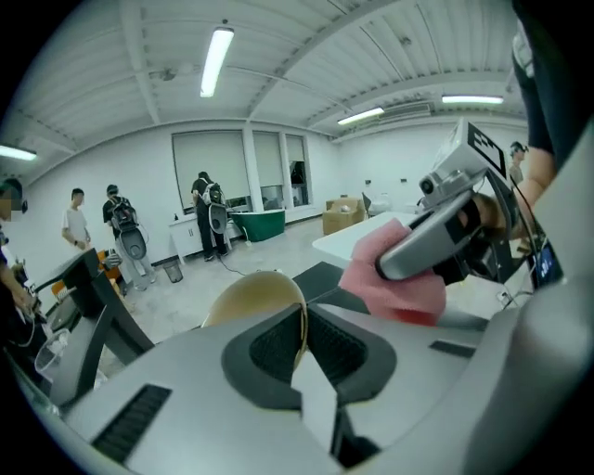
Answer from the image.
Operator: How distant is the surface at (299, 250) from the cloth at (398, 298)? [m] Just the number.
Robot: 2.24
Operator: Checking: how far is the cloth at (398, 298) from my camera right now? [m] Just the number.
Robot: 0.10
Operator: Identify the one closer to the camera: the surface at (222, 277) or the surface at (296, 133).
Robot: surface at (222, 277)
